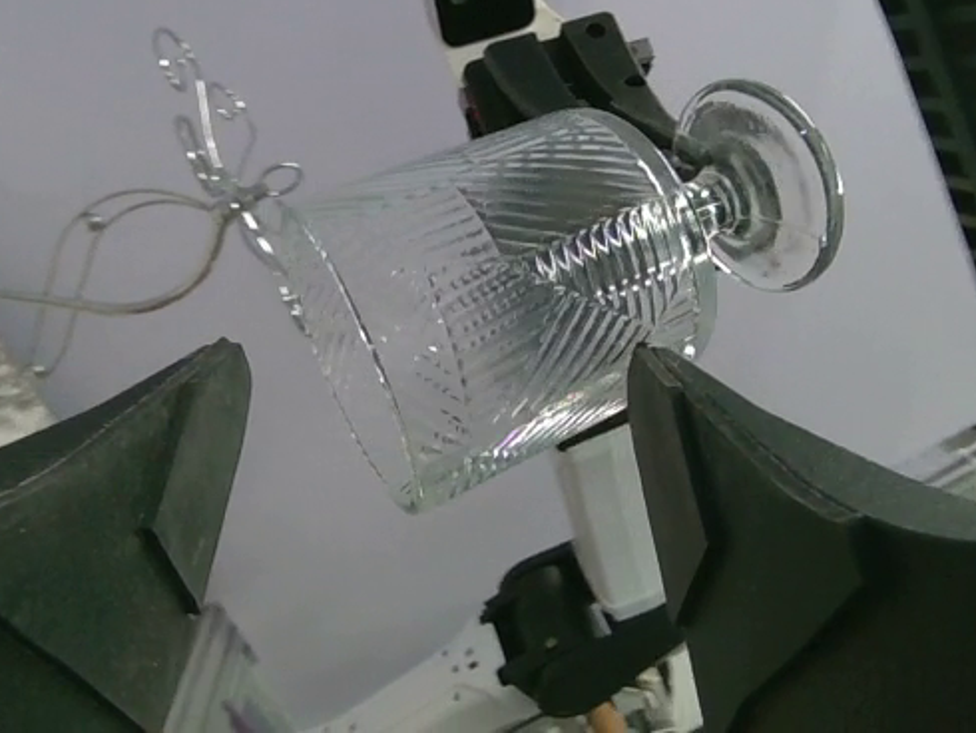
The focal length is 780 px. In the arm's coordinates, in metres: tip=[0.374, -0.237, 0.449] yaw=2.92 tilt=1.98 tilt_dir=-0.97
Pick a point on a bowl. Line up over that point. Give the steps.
Bowl: at (504, 317)
Spot straight below the gripper: (435, 363)
Error right in the image ≈ -0.002 m
Error up in the image ≈ -0.015 m (measured parallel to the ground, though from here the point appears above the landing spot)
Image right, in the arm's axes = (cos(yaw), sin(yaw)) = (cos(2.92), sin(2.92)) = (-0.976, 0.220)
Image up, in the arm's axes = (-sin(yaw), cos(yaw)) = (-0.220, -0.976)
Move = error right · image right + error up · image up = -0.002 · (-0.976, 0.220) + (-0.015) · (-0.220, -0.976) = (0.005, 0.014) m
New position = tip + move = (0.374, -0.237) + (0.005, 0.014) = (0.379, -0.223) m
Distance to move = √(0.005² + 0.014²) = 0.015 m
Lined up before the move (within 0.02 m)? 0.015 < 0.02, so yes
